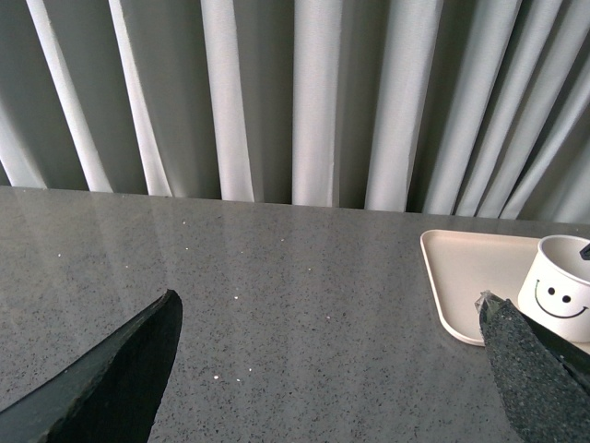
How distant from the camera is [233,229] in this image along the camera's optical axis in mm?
593

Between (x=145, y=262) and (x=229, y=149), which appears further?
(x=229, y=149)

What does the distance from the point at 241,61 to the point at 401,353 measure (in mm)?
435

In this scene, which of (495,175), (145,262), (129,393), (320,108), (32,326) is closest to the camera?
(129,393)

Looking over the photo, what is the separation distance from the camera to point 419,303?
1.491 ft

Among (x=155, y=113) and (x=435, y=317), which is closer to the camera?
(x=435, y=317)

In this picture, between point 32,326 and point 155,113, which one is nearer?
point 32,326

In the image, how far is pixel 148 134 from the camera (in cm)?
59.6

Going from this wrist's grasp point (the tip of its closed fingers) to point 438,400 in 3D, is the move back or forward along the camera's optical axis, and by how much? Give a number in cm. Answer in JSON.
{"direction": "forward", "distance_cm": 24.2}

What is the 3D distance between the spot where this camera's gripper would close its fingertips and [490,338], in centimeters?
4.3

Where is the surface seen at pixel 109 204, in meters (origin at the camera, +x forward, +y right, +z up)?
(0.661, -0.334, 0.041)

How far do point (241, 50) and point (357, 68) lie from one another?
0.173 meters

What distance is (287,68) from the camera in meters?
0.571

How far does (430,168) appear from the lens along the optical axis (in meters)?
0.629

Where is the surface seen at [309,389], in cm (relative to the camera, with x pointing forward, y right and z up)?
(35.1, 1.4, -15.5)

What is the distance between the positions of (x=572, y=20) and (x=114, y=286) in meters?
0.666

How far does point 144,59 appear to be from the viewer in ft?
1.732

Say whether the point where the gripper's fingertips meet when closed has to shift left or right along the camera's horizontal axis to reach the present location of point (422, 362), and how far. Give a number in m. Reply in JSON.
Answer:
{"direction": "right", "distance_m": 0.124}

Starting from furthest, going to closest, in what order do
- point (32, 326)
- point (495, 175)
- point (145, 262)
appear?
1. point (495, 175)
2. point (145, 262)
3. point (32, 326)

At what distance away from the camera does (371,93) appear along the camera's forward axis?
580 mm

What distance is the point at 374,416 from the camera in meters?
0.329

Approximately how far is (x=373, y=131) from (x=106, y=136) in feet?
1.509

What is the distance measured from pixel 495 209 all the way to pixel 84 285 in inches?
25.52

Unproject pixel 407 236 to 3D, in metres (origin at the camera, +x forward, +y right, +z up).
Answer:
(0.586, 0.181, -0.015)

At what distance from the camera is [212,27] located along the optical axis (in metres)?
0.502

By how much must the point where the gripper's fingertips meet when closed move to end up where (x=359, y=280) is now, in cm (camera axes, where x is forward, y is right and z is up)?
(38.8, 7.7, -4.9)

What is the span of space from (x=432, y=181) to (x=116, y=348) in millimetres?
630
